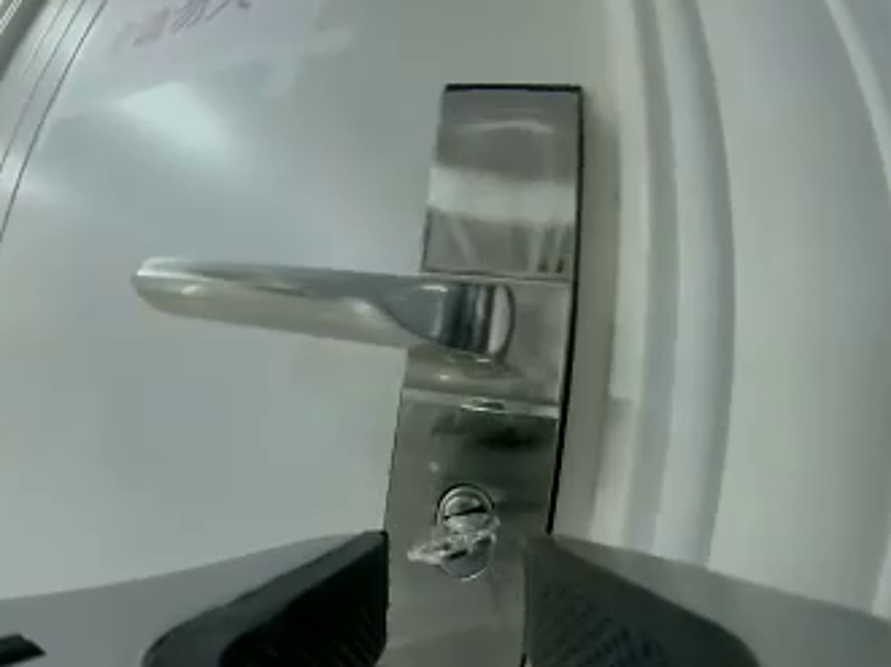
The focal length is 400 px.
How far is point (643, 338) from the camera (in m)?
0.13
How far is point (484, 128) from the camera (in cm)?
17.9
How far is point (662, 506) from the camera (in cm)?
11.9
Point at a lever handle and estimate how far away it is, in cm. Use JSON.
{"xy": [376, 309], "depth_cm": 10.8}
